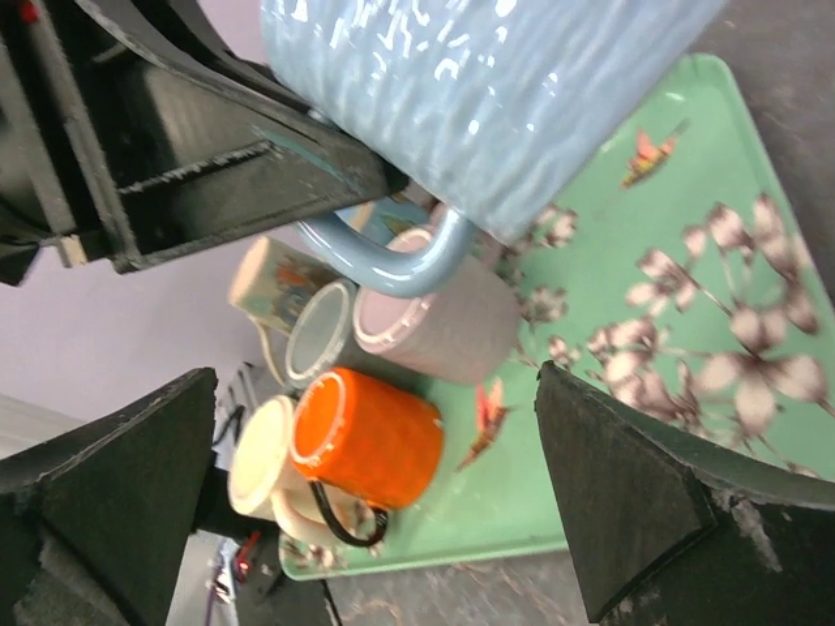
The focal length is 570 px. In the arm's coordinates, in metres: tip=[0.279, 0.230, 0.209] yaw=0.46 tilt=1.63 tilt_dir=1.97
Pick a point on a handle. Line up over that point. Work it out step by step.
Handle: pixel (405, 274)
Going straight down, the gripper lands at: (725, 562)
Gap right in the image ≈ 0.011 m (measured parallel to the ground, though from here the point appears left of the landing spot)
Gap up in the image ≈ 0.035 m
Image right, in the arm's axes = (cos(yaw), sin(yaw)) = (cos(0.46), sin(0.46)) = (0.896, 0.444)
Image up, in the arm's axes = (-sin(yaw), cos(yaw)) = (-0.444, 0.896)
Move = gap right × image right + gap up × image up = 0.011 × (0.896, 0.444) + 0.035 × (-0.444, 0.896) = (-0.006, 0.036) m
Target = tip + move = (0.279, 0.230) + (-0.006, 0.036) = (0.273, 0.266) m
Distance to move = √((-0.006)² + 0.036²) = 0.036 m
Lined up before the move (within 0.02 m)? 0.036 ≥ 0.02, so no
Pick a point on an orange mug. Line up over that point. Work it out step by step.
Orange mug: pixel (369, 436)
Going straight down, the gripper lands at: (725, 562)
Gap right in the image ≈ -0.170 m
Gap up in the image ≈ 0.119 m
Image right, in the arm's axes = (cos(yaw), sin(yaw)) = (cos(0.46), sin(0.46)) = (0.896, 0.444)
Image up, in the arm's axes = (-sin(yaw), cos(yaw)) = (-0.444, 0.896)
Move = gap right × image right + gap up × image up = -0.170 × (0.896, 0.444) + 0.119 × (-0.444, 0.896) = (-0.205, 0.031) m
Target = tip + move = (0.279, 0.230) + (-0.205, 0.031) = (0.074, 0.261) m
Distance to move = √((-0.205)² + 0.031²) = 0.207 m
Lined up before the move (within 0.02 m)? 0.207 ≥ 0.02, so no
